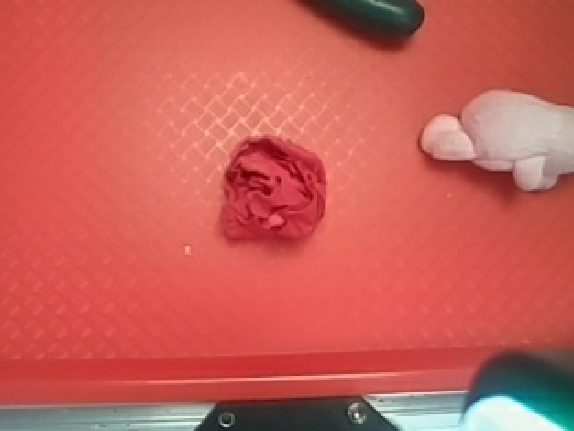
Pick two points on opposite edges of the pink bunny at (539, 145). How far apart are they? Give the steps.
Actual size ~ 4.2 cm
Edge pixels: (537, 190), (543, 99)
Apparent size = sqrt((543 - 537)**2 + (190 - 99)**2) = 91 px
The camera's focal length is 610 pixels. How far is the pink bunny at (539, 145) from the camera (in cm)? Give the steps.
Distance from the camera = focal length * actual size / apparent size = 610 * 4.2 / 91 = 28.2 cm
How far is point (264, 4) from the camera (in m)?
0.308
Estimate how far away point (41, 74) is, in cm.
30.3
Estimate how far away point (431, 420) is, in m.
0.292
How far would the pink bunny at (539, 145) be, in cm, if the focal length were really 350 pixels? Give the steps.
Distance from the camera = focal length * actual size / apparent size = 350 * 4.2 / 91 = 16.2 cm
